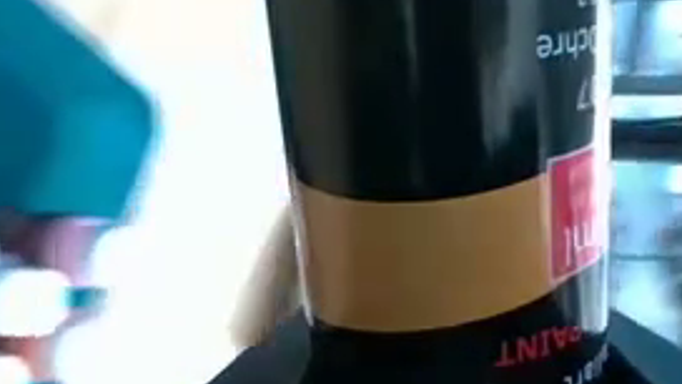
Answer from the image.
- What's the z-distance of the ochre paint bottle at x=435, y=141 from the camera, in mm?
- Depth: 72 millimeters.
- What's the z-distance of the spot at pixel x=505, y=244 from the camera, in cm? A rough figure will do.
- The depth is 7 centimeters.
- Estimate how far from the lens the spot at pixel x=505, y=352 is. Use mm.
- Around 77 millimeters.
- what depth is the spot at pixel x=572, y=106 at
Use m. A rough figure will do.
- Around 0.07 meters.
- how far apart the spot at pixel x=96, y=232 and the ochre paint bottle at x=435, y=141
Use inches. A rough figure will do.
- I get 13 inches.
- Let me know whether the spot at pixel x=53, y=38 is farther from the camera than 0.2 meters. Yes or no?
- Yes.
